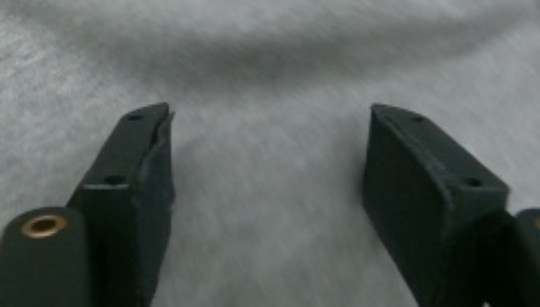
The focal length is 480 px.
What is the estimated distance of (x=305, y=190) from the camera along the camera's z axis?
10.0cm

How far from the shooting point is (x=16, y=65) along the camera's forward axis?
0.099m

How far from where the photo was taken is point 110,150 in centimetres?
7.9

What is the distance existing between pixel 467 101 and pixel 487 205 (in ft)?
0.158

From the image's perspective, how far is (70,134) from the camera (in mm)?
96

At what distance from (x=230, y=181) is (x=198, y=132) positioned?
0.013 metres

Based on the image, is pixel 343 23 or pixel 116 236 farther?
pixel 343 23

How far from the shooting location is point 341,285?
9.5 cm

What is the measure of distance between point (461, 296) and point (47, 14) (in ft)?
0.323

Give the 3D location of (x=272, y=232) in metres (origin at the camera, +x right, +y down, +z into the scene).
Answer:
(0.000, 0.015, 0.096)

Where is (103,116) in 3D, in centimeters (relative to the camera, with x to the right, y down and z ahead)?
(-3.5, -0.8, 9.9)

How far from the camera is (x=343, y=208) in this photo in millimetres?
100

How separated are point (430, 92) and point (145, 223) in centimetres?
7.3

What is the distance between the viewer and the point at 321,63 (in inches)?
4.44

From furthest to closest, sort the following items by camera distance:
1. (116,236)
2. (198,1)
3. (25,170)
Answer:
(198,1) > (25,170) > (116,236)

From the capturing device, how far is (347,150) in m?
0.104

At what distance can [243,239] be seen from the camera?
95mm

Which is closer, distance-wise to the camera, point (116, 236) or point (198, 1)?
point (116, 236)

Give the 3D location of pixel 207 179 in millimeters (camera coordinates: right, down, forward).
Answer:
(-13, 5, 98)

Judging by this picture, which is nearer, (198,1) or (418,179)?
(418,179)

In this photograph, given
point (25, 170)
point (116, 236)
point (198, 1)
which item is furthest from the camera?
point (198, 1)

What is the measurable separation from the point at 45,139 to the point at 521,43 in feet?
0.376
